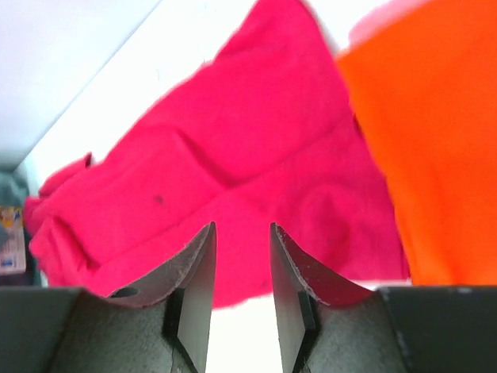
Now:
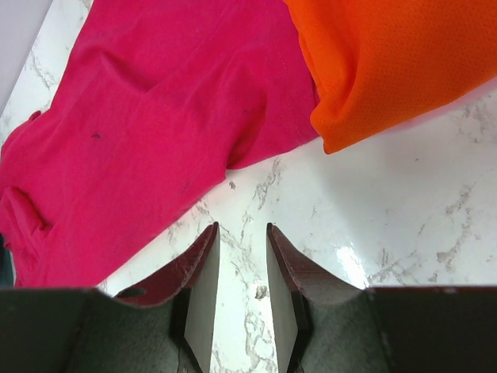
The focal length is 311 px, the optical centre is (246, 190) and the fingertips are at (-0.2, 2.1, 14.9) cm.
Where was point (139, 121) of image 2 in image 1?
[210, 202]
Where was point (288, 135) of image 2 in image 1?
[369, 272]
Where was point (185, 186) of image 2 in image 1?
[261, 284]
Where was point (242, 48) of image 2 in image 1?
[330, 180]
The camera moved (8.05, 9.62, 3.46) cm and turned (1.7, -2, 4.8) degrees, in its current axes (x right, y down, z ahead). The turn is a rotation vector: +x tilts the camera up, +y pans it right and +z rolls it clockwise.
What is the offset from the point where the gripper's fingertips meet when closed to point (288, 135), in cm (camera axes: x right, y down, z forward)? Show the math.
Same point in image 1: (369, 272)
Lens distortion: small
With the camera's turn undone = (369, 272) rotated by (-1.7, 2, -4.8) degrees = (390, 272)
Disparity in y = 272 − 135 = 137 px
Pixels from centre = 272 − 190 = 82 px
Depth = (focal length × move down − pixels from centre × move ahead) / disparity = (311 × 9.62 − 82 × 3.46) / 137 = (2991.82 − 283.72) / 137 = 2708.1 / 137 = 19.8 cm
Right of the camera = (x − centre x) × depth / focal length = (288 − 246) × 19.8 / 311 = 2.7 cm
Down from the camera = (y − centre y) × depth / focal length = (135 − 190) × 19.8 / 311 = -3.5 cm
Offset = (right, down, depth) − fingertips = (2.7, -3.5, 19.8) − (-0.2, 2.1, 14.9) = (2.9, -5.6, 4.9) cm
Between the fingers? no
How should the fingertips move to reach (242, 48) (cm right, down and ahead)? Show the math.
Same point in image 1: (330, 180)
Lens distortion: small
With the camera's turn undone = (330, 180) rotated by (-1.7, 2, -4.8) degrees = (341, 182)
Disparity in y = 182 − 48 = 134 px
Pixels from centre = 182 − 190 = -8 px
Depth = (focal length × move down − pixels from centre × move ahead) / disparity = (311 × 9.62 − (-8) × 3.46) / 134 = (2991.82 − (-27.68)) / 134 = 3019.5 / 134 = 22.5 cm
Right of the camera = (x − centre x) × depth / focal length = (242 − 246) × 22.5 / 311 = -0.3 cm
Down from the camera = (y − centre y) × depth / focal length = (48 − 190) × 22.5 / 311 = -10.3 cm
Offset = (right, down, depth) − fingertips = (-0.3, -10.3, 22.5) − (-0.2, 2.1, 14.9) = (-0.1, -12.4, 7.6) cm
Between the fingers? no
